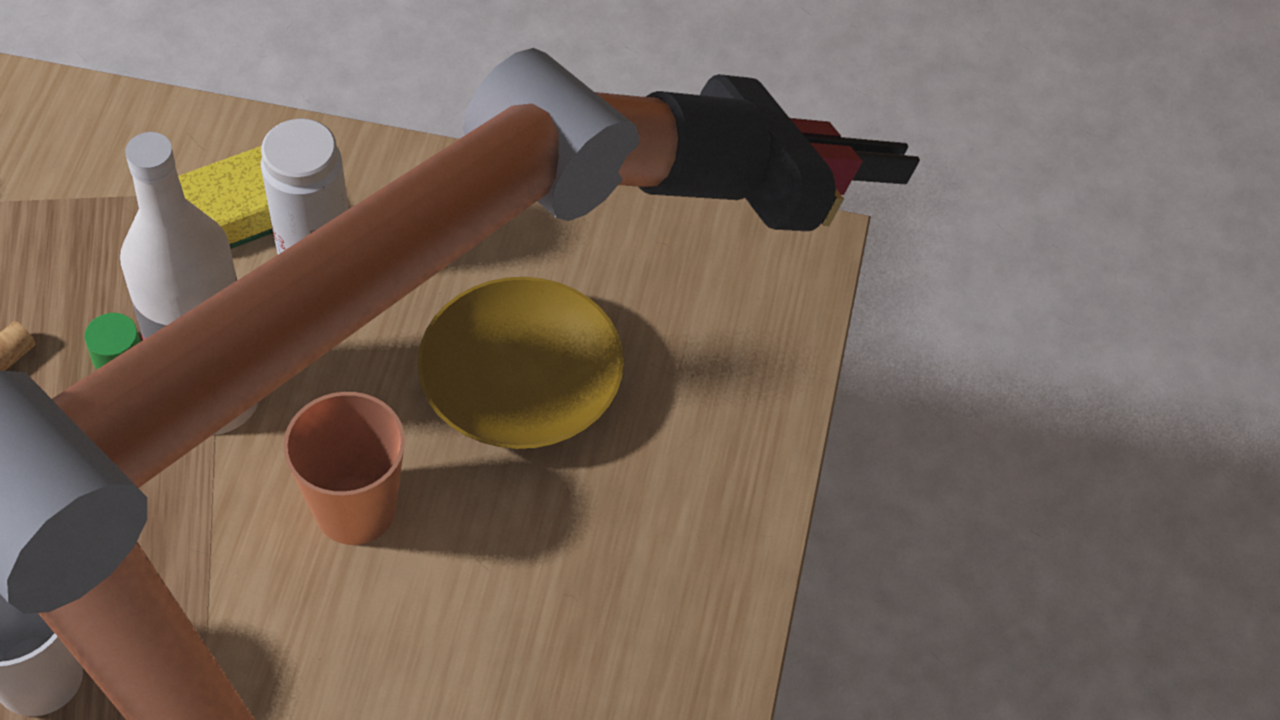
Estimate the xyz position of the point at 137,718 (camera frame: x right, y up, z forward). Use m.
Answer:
(-0.245, -0.175, 1.041)

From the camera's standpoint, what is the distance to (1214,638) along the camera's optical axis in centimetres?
254.8

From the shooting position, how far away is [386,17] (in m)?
3.05

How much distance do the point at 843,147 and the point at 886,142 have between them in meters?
0.05

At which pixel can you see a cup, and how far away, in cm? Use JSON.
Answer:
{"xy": [347, 460], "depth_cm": 160.3}

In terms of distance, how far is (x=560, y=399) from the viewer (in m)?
1.66

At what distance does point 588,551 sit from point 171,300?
1.176ft

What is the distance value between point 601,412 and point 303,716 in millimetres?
318

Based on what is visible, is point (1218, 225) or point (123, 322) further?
point (1218, 225)

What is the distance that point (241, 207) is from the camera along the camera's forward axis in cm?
171.3

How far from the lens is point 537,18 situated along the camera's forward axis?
3.06 m

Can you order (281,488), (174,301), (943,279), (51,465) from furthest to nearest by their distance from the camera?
(943,279)
(281,488)
(174,301)
(51,465)

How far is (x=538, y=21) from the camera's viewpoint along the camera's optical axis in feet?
10.03

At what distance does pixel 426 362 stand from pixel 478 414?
0.06m

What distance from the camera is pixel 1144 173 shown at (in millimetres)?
2935

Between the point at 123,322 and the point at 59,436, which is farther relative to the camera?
the point at 123,322

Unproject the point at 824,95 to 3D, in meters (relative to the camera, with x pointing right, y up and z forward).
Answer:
(0.259, 0.371, 2.995)

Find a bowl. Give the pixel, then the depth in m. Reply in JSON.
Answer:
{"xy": [520, 362], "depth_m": 1.679}

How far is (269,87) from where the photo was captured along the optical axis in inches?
117.07
